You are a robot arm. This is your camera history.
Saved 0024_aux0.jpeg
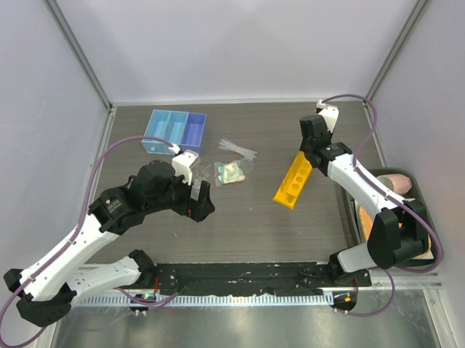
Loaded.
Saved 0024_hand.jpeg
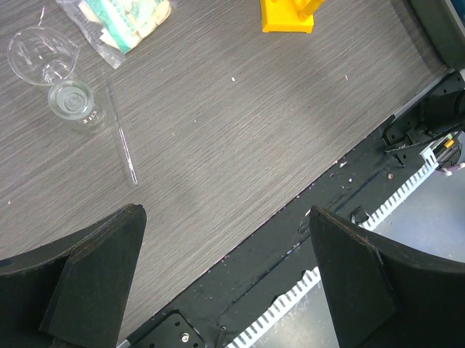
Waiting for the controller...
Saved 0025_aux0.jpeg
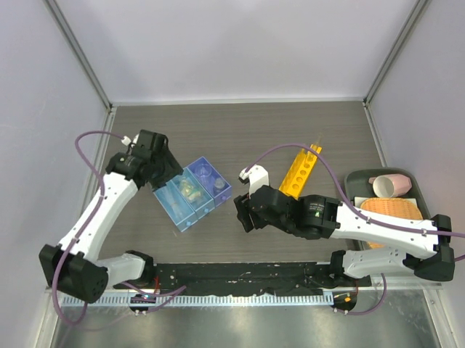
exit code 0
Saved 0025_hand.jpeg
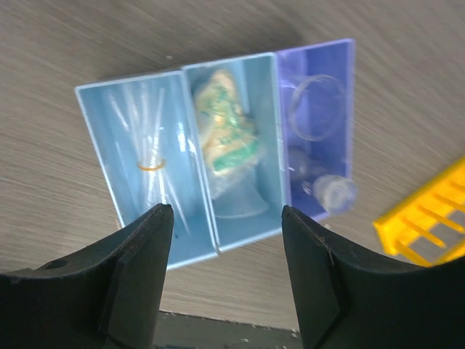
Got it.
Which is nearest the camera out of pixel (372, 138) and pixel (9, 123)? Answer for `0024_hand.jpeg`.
Pixel (9, 123) is closer to the camera.
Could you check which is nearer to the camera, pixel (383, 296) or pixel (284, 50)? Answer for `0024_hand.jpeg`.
Pixel (383, 296) is closer to the camera.
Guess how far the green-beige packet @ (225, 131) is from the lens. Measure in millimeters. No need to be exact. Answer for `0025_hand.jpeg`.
Depth: 271 millimetres.
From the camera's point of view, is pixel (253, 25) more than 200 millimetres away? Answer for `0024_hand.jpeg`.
Yes.
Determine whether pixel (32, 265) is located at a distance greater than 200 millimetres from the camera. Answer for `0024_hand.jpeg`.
No.
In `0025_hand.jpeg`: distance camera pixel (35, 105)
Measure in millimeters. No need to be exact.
About 246 millimetres.
